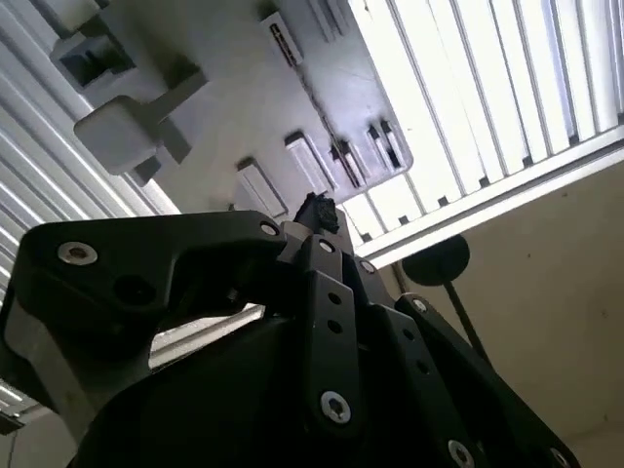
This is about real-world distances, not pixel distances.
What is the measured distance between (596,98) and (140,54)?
1.185 feet

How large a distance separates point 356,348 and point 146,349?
0.133 ft

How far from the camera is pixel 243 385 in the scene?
0.220 ft

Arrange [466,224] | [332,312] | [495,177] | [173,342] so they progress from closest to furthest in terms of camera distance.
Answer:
[332,312], [495,177], [466,224], [173,342]

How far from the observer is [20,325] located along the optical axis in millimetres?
71

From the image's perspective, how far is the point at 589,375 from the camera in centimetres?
171.6

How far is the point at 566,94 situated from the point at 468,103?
80mm

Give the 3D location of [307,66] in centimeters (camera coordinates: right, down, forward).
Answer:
(-0.2, -12.5, 28.8)

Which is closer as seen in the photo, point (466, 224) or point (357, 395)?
point (357, 395)

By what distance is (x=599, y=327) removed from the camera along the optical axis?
1.55m

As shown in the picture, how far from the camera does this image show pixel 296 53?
266mm

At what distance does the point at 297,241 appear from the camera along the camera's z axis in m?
0.12

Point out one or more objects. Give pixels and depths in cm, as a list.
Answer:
- blocky post (122, 132): 17.5 cm
- slatted metal table (468, 88): 30.6 cm
- beige floor (556, 323): 152.4 cm
- grey tray (225, 97): 29.9 cm

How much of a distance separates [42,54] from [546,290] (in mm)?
1621

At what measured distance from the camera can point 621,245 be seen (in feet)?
4.39

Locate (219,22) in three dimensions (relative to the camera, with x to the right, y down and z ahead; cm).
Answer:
(-6.5, -15.0, 27.3)

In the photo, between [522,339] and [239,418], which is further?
[522,339]

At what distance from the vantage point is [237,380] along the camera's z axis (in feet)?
0.22
